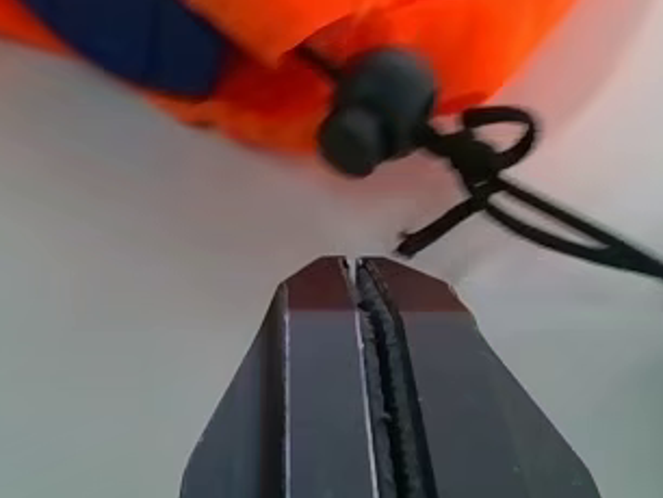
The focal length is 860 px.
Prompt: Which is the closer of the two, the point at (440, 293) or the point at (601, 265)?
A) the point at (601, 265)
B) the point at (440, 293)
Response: B

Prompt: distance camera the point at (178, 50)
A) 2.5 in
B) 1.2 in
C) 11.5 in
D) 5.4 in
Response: D

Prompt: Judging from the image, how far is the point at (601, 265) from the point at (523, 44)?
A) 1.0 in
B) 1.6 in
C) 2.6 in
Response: B

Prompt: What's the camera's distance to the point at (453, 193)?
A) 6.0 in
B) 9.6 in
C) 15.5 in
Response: A

